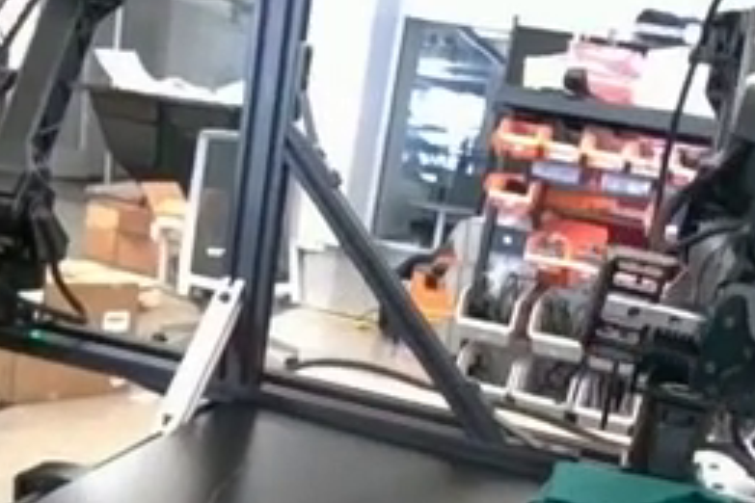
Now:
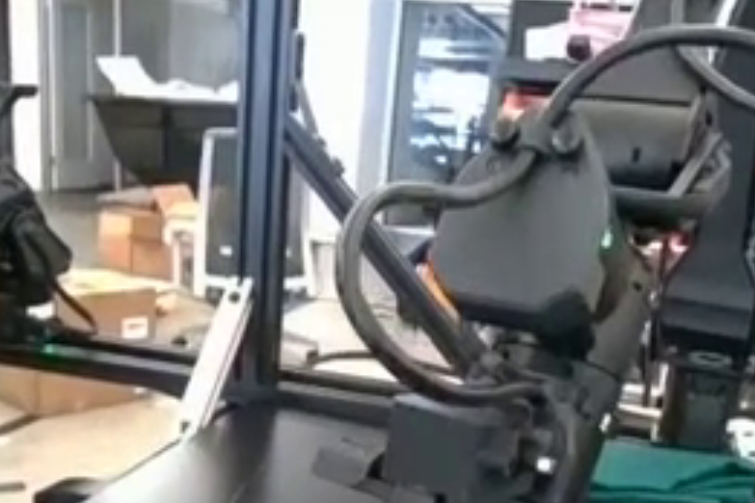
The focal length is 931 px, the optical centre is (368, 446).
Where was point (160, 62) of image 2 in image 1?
[158, 58]
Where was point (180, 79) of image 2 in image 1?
[178, 77]
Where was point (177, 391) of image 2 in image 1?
[159, 386]
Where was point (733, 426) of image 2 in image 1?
[699, 457]
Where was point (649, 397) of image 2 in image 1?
[622, 424]
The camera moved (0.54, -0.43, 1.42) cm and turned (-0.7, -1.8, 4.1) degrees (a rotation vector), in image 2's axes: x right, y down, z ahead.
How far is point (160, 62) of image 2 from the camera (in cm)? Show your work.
Match in image 1: (158, 58)
Lens distortion: small
Without the rotation = (158, 58) rotated by (0.7, 1.8, -4.1) degrees = (160, 62)
Parallax in x = 160 - 160 = 0 px, too small to triangulate
Depth: about 474.2 cm
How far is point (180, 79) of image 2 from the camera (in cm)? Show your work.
Match in image 1: (178, 77)
Lens distortion: small
Without the rotation = (178, 77) rotated by (0.7, 1.8, -4.1) degrees = (181, 80)
Parallax in x = 181 - 180 = 1 px, too small to triangulate
Depth: about 474.3 cm
